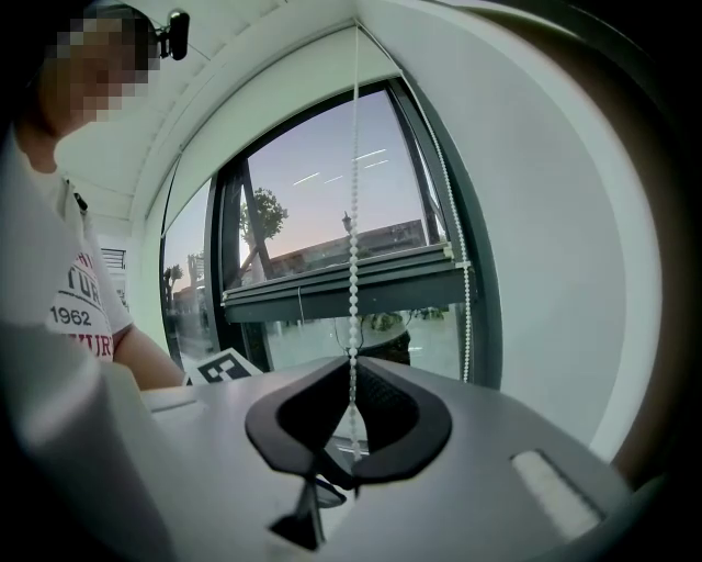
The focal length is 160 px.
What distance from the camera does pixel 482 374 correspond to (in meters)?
0.307

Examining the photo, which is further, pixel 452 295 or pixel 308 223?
pixel 308 223

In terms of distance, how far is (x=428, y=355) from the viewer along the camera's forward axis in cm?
49.0

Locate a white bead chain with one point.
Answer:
[353,220]

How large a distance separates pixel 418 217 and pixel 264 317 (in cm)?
54.5

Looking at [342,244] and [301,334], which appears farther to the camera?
[301,334]

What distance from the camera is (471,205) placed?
278mm

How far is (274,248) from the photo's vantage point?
543 mm

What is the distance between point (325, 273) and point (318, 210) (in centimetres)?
21.9

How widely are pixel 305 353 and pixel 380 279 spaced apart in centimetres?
44.2

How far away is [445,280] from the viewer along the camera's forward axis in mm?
332

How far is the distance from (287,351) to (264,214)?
0.554 m

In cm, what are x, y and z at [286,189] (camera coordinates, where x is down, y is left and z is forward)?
(-32.5, 25.2, 54.1)

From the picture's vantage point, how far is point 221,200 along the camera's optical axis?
577 mm

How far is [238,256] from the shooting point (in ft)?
2.039

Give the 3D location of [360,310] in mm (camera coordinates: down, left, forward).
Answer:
(78, -12, 394)

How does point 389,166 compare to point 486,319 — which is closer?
point 486,319

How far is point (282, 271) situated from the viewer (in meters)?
0.527
